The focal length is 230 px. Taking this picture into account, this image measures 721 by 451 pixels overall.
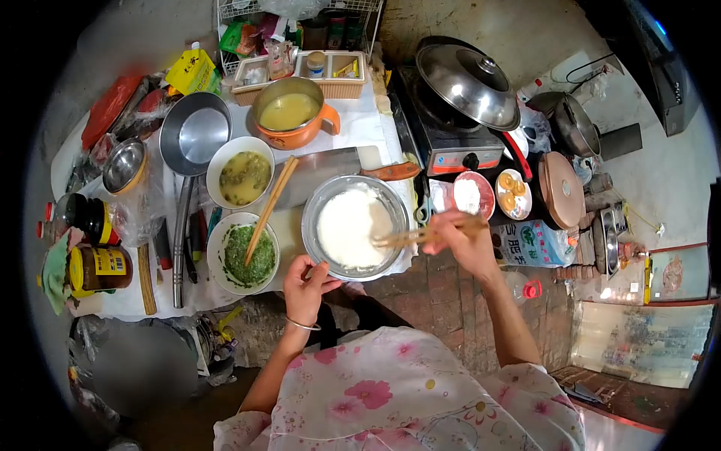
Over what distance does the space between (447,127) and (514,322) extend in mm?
503

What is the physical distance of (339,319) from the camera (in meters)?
1.213

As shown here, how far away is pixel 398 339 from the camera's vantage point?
344mm

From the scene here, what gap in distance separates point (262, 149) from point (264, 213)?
0.143 meters

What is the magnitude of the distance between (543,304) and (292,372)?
2.248 meters

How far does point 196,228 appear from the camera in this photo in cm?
37.5

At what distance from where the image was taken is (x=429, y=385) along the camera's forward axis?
0.793 feet

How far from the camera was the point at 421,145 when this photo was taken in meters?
0.581

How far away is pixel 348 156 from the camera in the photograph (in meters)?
0.446

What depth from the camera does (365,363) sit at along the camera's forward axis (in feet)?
1.030

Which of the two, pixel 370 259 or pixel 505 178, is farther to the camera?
pixel 505 178

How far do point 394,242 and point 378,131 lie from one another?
0.823 feet

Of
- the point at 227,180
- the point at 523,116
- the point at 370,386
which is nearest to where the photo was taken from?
the point at 370,386

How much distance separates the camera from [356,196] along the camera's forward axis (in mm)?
427

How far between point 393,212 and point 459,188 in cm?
33.8

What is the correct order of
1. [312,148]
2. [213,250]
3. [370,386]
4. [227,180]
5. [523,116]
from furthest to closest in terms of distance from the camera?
[523,116]
[312,148]
[227,180]
[213,250]
[370,386]

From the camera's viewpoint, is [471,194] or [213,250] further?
[471,194]

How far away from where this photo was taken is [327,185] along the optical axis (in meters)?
0.384

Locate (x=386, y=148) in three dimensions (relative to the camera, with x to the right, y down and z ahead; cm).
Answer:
(2.3, -19.2, 48.2)

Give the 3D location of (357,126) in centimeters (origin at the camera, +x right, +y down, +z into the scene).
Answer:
(-4.1, -24.3, 47.0)

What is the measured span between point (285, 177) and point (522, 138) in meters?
0.894

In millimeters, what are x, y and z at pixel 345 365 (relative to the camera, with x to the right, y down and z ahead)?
(-46, 196, 310)

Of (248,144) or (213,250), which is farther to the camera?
(248,144)
